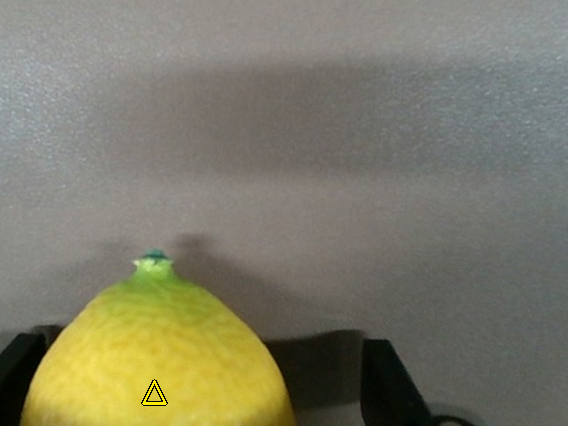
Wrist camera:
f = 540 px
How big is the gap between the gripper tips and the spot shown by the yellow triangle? 64mm
